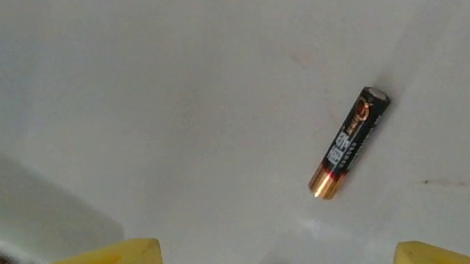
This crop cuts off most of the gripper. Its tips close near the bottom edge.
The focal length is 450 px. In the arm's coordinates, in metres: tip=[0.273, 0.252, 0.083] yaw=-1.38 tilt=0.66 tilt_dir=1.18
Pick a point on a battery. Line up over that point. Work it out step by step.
Battery: pixel (370, 104)
Where the gripper would land: (389, 180)
Error right in the image ≈ -0.004 m
Error up in the image ≈ 0.026 m
Image right, in the arm's axes = (cos(yaw), sin(yaw)) = (cos(-1.38), sin(-1.38)) = (0.190, -0.982)
Image up, in the arm's axes = (-sin(yaw), cos(yaw)) = (0.982, 0.190)
Move = error right * image right + error up * image up = -0.004 * (0.190, -0.982) + 0.026 * (0.982, 0.190) = (0.025, 0.009) m
Goal = tip + move = (0.273, 0.252) + (0.025, 0.009) = (0.298, 0.261) m
Distance to move = sqrt(0.025^2 + 0.009^2) = 0.027 m
Lined up to begin with (within 0.02 m)? 0.027 >= 0.02, so no
